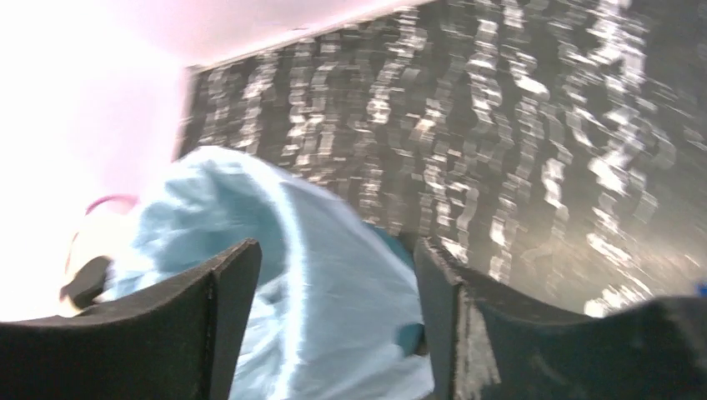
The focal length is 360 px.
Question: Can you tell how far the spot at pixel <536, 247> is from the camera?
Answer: 40.3 cm

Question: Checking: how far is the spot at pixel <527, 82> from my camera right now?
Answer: 44.9 cm

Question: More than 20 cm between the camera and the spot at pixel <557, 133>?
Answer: Yes

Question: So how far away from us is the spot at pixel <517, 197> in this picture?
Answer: 42.5 cm

